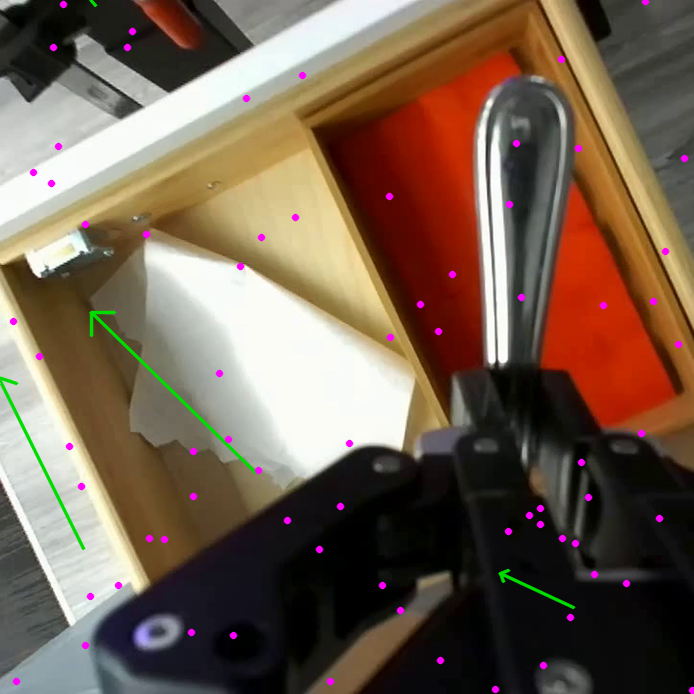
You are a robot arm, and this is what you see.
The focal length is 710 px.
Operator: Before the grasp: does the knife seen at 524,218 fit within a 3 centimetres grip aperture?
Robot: yes
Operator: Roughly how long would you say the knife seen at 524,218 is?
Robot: 6.4 centimetres
